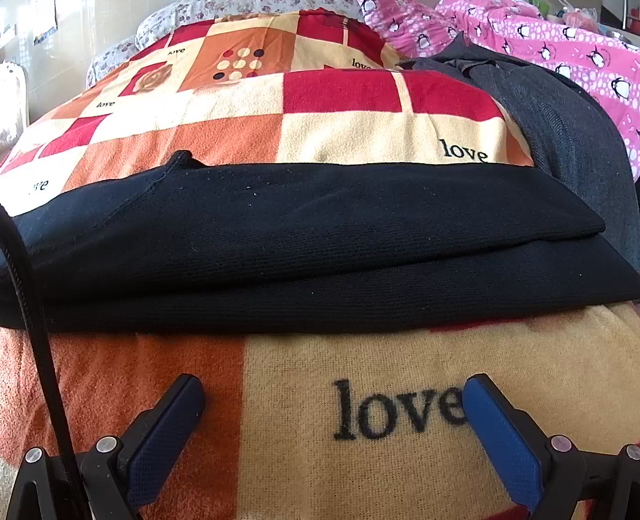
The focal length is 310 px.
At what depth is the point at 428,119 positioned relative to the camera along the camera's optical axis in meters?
0.295

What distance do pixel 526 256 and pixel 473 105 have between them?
0.268 m

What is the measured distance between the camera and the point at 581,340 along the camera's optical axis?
0.390ft

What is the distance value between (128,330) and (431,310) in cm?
14.4

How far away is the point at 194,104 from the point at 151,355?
30.4cm

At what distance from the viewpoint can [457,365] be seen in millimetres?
120

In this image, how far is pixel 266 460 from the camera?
94mm

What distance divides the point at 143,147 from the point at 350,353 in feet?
1.029

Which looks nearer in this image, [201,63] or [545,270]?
[545,270]

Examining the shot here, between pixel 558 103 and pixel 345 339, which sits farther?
pixel 558 103

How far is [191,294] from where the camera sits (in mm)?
128

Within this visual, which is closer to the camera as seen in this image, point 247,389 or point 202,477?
point 202,477

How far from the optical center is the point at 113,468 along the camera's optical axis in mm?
52

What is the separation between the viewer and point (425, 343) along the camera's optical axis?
0.425 feet

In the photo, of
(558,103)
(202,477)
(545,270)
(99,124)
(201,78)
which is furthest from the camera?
(201,78)

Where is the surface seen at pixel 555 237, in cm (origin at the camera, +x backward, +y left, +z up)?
(-14.0, -13.6, 1.7)

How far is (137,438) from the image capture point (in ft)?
0.215

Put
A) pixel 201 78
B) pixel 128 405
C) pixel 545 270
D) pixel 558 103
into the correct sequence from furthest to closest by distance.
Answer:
pixel 201 78 > pixel 558 103 > pixel 545 270 > pixel 128 405

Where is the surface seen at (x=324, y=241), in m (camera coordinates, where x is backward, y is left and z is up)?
(-0.127, -0.002, 0.008)

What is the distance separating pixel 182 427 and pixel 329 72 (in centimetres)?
38.2

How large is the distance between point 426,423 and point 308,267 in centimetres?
8.0

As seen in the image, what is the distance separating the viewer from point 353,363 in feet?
0.408

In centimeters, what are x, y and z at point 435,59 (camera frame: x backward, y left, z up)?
(-67.8, -31.0, 56.8)
